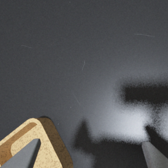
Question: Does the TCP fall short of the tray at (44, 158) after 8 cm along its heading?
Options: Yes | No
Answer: No

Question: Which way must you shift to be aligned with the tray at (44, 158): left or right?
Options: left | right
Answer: left

